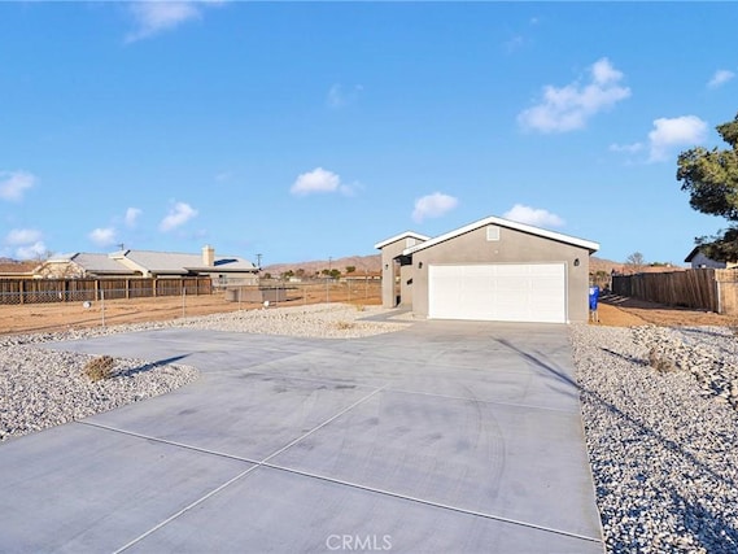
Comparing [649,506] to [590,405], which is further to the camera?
[590,405]

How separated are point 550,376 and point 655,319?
11688 mm

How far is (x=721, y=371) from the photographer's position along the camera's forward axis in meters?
7.73

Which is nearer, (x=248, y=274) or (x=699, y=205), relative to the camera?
(x=699, y=205)

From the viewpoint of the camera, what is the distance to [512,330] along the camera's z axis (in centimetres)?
1343

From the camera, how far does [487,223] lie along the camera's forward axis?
52.9 feet

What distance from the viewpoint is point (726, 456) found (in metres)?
4.19

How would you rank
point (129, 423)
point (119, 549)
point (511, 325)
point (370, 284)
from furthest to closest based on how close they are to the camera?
point (370, 284) > point (511, 325) > point (129, 423) > point (119, 549)

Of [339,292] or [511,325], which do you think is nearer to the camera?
[511,325]

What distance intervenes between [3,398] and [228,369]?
10.3 ft

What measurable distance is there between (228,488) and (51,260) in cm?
4667

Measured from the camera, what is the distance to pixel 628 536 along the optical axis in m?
2.94

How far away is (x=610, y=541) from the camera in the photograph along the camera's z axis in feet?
9.49

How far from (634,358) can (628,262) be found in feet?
263

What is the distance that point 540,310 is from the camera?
15.4 metres

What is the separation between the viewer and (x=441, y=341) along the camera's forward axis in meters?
11.1

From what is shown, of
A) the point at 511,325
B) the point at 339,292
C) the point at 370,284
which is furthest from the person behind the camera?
the point at 370,284

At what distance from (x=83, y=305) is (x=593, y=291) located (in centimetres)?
2708

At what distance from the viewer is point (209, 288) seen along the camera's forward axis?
4037cm

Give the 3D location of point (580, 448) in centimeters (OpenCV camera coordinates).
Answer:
(208, 168, 440)

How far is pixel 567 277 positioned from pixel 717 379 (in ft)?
26.6

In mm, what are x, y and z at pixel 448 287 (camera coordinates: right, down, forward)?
(2964, 392, 16782)

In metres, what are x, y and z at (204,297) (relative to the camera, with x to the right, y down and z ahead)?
(-12.98, 1.65, 35.64)
